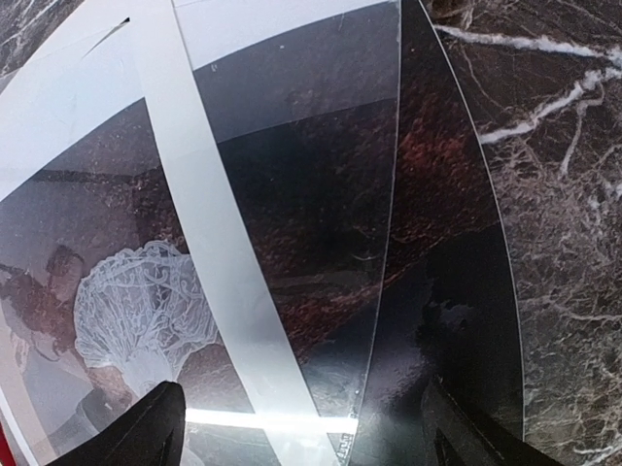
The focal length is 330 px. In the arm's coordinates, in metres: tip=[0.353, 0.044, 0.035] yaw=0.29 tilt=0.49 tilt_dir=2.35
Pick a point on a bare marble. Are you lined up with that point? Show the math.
Bare marble: pixel (536, 63)
Where the gripper would land: (316, 378)
Gap right in the image ≈ 0.084 m
Gap up in the image ≈ 0.115 m
Image right, in the arm's axes = (cos(yaw), sin(yaw)) = (cos(0.29), sin(0.29)) = (0.958, 0.286)
Image up, in the arm's axes = (-sin(yaw), cos(yaw)) = (-0.286, 0.958)
Move = gap right × image right + gap up × image up = 0.084 × (0.958, 0.286) + 0.115 × (-0.286, 0.958) = (0.048, 0.134) m
New position = tip + move = (0.353, 0.044) + (0.048, 0.134) = (0.401, 0.178) m
Distance to move = √(0.048² + 0.134²) = 0.142 m
Lined up (within 0.02 m)? 0.142 ≥ 0.02, so no
